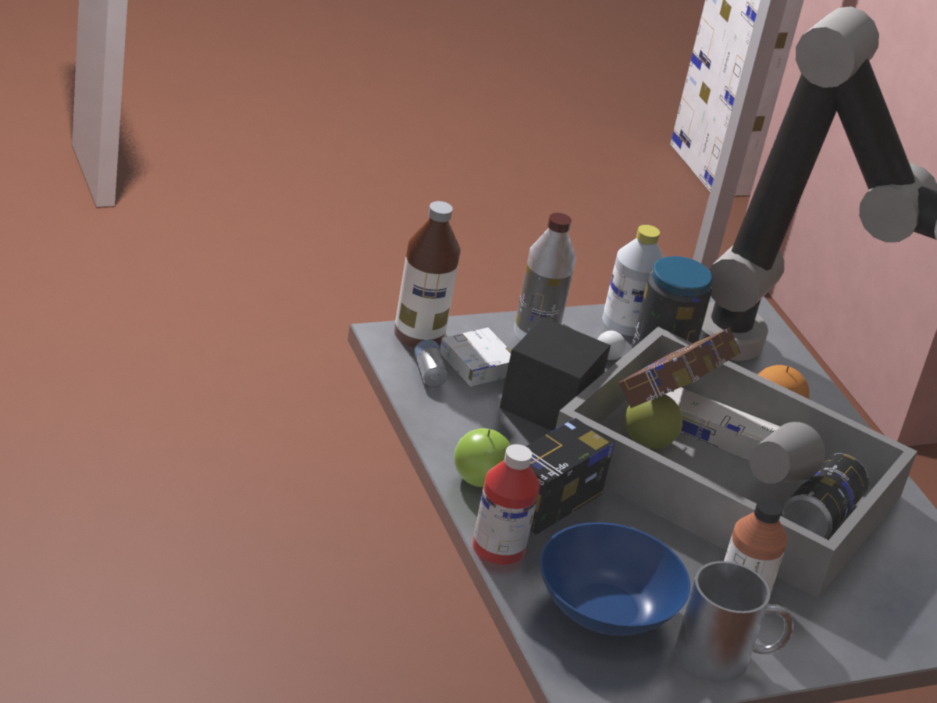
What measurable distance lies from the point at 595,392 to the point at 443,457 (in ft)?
0.692

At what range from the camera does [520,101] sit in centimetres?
479.8

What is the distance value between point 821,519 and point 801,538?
8.1 cm

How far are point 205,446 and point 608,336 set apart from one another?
1.085 meters

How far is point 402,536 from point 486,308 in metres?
0.756

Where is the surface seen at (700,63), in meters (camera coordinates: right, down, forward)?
(0.533, -0.660, 4.560)

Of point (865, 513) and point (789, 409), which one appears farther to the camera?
point (789, 409)

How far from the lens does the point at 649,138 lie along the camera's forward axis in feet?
15.562

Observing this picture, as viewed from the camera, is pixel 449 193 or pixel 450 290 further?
pixel 449 193

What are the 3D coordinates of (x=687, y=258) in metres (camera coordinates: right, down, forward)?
(0.296, -0.125, 2.690)

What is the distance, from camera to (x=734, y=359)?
274.8cm

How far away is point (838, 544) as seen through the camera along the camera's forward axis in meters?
2.334

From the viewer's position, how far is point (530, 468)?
2.286 meters

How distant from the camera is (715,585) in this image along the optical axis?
224.5cm

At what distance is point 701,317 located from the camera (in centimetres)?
267.0

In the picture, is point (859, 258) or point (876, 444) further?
point (859, 258)

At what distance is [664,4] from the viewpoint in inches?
212.32
